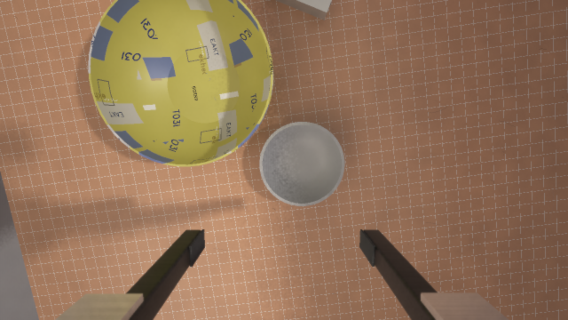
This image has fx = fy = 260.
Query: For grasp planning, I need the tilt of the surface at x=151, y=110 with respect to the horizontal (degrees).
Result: 42 degrees
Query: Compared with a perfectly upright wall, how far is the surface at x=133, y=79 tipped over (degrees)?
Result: 39 degrees
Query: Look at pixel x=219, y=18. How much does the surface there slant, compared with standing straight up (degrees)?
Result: 38 degrees
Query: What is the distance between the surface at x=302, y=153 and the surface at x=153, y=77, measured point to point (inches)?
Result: 7 in
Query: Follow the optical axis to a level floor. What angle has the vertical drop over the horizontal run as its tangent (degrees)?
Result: 83 degrees
